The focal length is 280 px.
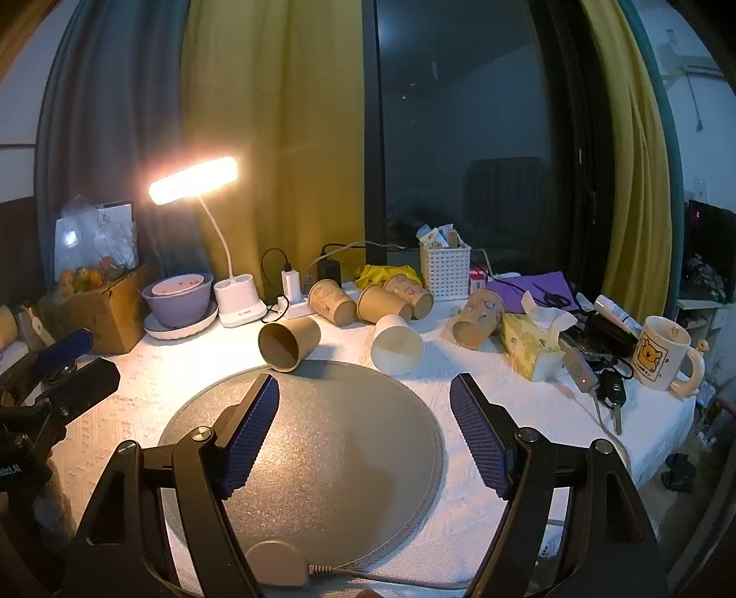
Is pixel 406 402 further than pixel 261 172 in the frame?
No

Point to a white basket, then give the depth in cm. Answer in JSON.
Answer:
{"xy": [445, 272], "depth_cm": 57.9}

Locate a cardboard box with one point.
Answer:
(101, 304)

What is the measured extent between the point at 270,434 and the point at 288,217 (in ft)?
1.45

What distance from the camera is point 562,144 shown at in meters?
0.82

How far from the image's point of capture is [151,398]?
30.4 centimetres

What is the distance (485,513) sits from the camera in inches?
7.03

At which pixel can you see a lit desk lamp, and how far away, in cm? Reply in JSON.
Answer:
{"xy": [239, 304], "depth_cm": 54.8}

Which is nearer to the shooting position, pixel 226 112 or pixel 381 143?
pixel 226 112

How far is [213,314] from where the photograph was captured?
525 mm

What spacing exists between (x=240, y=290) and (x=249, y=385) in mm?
252

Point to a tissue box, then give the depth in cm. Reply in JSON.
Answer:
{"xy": [529, 345], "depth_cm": 33.7}

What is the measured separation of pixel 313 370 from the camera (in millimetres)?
388

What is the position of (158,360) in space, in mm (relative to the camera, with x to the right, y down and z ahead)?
(-361, 104, 392)

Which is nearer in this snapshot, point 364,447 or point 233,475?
point 233,475

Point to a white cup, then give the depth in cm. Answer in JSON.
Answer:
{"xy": [396, 345], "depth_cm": 38.6}

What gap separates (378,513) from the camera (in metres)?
0.19

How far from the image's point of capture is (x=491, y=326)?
41.3cm

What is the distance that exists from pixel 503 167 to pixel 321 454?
106.2 centimetres

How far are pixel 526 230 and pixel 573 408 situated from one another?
0.94 m

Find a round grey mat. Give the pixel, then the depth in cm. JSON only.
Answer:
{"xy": [322, 451], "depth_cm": 25.7}

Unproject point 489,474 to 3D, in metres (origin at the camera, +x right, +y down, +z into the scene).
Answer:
(0.040, 0.055, 0.071)

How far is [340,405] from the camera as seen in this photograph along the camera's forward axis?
32.2 cm
